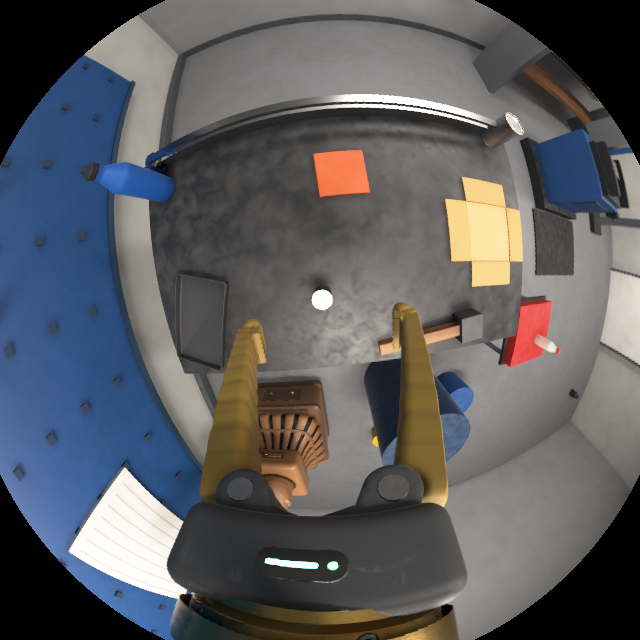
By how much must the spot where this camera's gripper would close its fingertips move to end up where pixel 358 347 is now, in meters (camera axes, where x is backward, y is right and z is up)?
(-0.233, 0.077, -0.053)

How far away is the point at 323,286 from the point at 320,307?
0.170ft

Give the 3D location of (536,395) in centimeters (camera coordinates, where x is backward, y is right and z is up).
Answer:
(-157.2, 271.3, -94.6)

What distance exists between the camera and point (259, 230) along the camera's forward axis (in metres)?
0.399

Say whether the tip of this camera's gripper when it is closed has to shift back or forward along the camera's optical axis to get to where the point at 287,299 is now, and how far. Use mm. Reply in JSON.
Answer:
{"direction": "forward", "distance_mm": 207}

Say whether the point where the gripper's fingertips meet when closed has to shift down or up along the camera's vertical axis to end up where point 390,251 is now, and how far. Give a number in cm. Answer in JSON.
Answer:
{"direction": "up", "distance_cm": 14.7}

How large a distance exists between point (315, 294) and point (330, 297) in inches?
1.06

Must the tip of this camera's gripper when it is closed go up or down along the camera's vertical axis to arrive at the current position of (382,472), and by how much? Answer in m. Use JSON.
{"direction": "down", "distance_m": 0.037}

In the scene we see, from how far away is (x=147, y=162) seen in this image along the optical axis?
276mm

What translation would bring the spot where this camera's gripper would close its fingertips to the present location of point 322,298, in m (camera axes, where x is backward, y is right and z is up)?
(-0.143, -0.004, 0.046)

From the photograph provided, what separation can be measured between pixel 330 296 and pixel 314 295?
2.8cm

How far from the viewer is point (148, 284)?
1.062 m

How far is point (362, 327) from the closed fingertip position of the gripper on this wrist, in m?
0.234

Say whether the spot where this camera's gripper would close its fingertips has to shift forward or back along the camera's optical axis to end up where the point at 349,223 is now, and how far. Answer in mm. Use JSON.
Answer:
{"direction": "forward", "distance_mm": 156}

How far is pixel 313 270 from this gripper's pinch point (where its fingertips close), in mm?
217

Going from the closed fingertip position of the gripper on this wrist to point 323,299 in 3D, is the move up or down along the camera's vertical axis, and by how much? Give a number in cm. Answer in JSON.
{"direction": "up", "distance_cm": 4.4}

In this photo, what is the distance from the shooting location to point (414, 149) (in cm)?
32.8

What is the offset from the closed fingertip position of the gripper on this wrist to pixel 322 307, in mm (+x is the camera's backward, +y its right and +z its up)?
(-148, -4, 31)

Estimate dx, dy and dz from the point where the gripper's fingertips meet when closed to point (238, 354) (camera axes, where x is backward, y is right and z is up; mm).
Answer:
(74, -72, -19)

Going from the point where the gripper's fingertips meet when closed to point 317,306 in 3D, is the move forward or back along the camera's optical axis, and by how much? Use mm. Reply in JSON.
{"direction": "forward", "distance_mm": 147}
